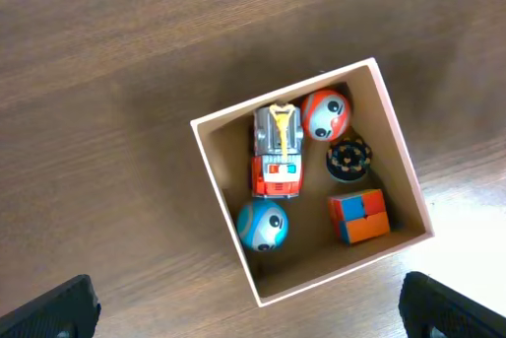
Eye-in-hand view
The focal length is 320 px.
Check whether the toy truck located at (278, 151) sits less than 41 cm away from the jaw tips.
yep
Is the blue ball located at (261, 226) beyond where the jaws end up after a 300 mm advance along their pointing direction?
nope
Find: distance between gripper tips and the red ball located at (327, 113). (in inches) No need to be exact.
11 in
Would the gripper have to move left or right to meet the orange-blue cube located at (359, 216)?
right
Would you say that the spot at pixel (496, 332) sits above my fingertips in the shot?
nope
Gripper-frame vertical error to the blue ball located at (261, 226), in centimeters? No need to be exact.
12 cm down
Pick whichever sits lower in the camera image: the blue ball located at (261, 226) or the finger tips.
the finger tips
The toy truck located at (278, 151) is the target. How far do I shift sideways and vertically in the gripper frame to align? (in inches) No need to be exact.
1 in right, then 2 in down
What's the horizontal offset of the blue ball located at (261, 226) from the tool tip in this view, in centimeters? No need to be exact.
1 cm right
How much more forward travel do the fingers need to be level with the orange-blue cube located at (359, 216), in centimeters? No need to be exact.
23 cm
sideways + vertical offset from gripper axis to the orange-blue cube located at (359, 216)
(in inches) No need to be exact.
5 in right, then 5 in down
